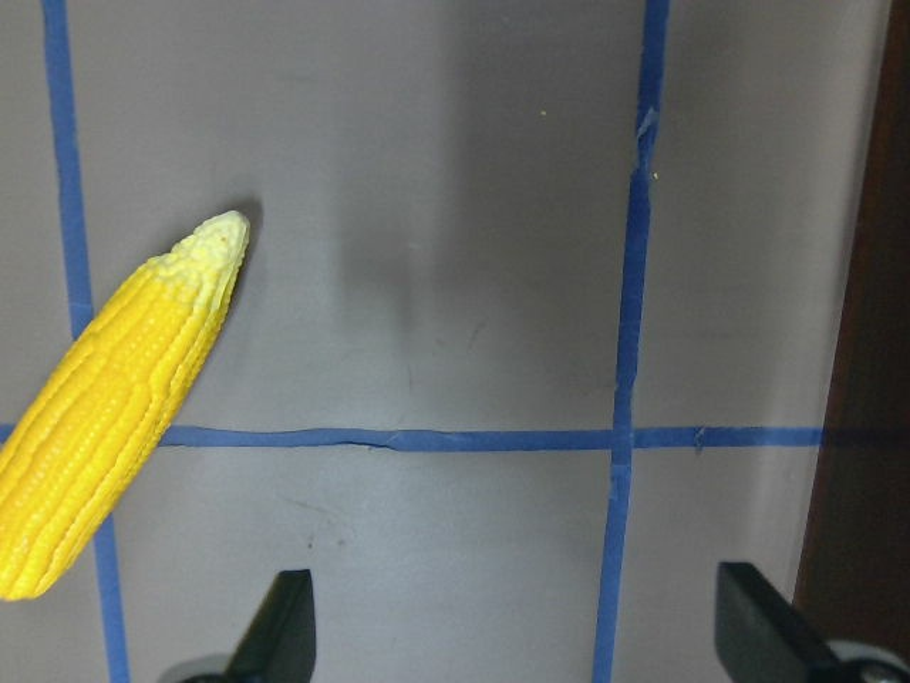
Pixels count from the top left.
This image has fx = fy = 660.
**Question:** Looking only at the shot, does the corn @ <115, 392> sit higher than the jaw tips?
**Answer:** Yes.

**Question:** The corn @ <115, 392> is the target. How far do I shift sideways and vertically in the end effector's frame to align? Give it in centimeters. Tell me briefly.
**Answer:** It's 15.0 centimeters to the left and 2.7 centimeters up.

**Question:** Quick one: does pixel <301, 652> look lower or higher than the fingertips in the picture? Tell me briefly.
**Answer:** Pixel <301, 652> is lower in the picture.

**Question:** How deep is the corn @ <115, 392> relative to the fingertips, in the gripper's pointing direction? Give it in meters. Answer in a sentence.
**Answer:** Depth-wise, along the approach, the corn @ <115, 392> lies in front of the fingers by 0.106 meters.

